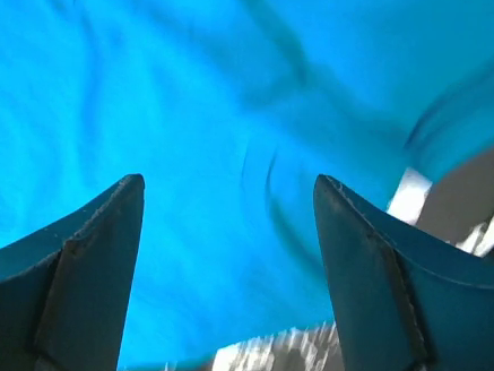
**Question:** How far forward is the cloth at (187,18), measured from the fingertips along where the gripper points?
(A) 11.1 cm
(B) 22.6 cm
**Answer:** (A) 11.1 cm

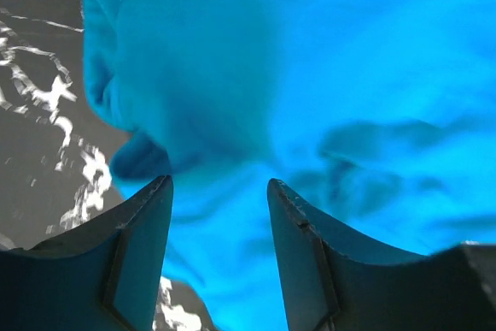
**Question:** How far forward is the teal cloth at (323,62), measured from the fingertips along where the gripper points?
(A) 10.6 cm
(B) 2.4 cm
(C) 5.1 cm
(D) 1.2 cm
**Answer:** (C) 5.1 cm

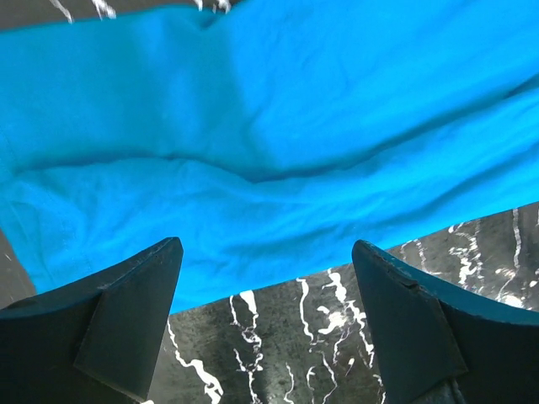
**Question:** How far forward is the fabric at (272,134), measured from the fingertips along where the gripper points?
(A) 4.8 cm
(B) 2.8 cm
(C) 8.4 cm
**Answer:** (C) 8.4 cm

